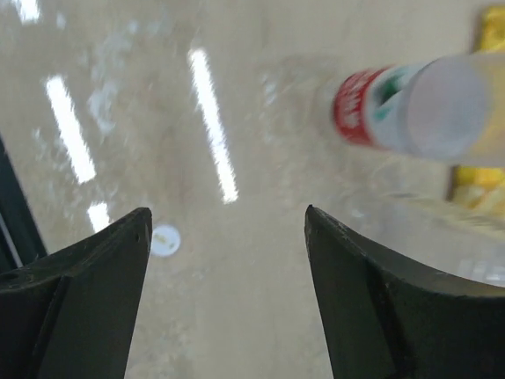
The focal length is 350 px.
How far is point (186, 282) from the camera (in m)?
0.332
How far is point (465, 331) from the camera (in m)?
0.052
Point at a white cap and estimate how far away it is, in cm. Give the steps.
Pixel: (163, 240)
Opposite edges: (166, 224), (166, 256)
Apparent size = 256 - 224 = 32 px
Actual size ≈ 2.8 cm
Depth = focal length * actual size / apparent size = 350 * 2.8 / 32 = 30.6 cm
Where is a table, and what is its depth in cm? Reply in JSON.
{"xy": [232, 89], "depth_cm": 30.6}
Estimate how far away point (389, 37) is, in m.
0.331
